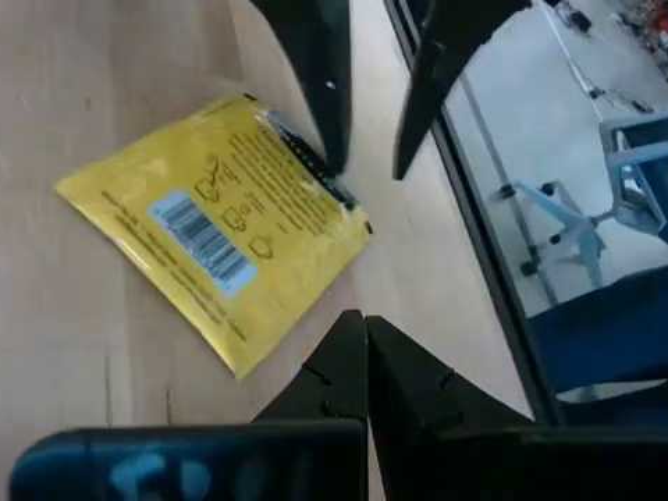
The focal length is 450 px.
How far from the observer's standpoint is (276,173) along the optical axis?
141mm

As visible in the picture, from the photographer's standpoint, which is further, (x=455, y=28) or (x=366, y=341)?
(x=455, y=28)

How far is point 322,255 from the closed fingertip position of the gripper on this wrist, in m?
0.036

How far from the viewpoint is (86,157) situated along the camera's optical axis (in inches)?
4.33

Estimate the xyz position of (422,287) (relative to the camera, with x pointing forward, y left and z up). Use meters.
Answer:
(0.160, -0.031, -0.013)

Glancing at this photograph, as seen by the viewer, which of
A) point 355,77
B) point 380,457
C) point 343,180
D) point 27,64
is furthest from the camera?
point 355,77

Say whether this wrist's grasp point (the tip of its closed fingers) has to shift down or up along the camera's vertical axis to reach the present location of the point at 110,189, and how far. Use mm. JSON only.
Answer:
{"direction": "up", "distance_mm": 35}

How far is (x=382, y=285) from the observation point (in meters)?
0.149

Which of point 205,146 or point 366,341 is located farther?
point 205,146

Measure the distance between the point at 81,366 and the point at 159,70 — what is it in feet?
0.294

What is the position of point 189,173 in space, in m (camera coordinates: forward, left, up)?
(0.124, 0.040, 0.021)

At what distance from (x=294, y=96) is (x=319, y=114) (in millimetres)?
28

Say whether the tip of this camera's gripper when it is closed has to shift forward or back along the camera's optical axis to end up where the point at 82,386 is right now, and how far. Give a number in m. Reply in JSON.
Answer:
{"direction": "back", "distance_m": 0.020}

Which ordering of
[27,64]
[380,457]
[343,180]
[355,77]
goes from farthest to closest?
[355,77] > [343,180] > [27,64] > [380,457]

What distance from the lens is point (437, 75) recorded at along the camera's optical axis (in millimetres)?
127

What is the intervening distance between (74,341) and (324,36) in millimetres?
100

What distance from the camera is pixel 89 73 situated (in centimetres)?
12.1

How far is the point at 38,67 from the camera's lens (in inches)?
4.44

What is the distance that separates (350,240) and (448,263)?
0.048 metres

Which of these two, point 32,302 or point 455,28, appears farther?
point 455,28

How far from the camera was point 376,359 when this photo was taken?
85 millimetres

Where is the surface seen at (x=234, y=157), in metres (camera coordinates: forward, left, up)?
(0.134, 0.030, 0.028)

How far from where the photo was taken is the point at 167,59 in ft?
0.455

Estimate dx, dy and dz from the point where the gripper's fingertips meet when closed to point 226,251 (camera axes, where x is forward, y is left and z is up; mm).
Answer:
(10, 37, 20)

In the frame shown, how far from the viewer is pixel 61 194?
0.102 m

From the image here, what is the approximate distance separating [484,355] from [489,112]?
221.9cm

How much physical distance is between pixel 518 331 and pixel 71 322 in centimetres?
15.8
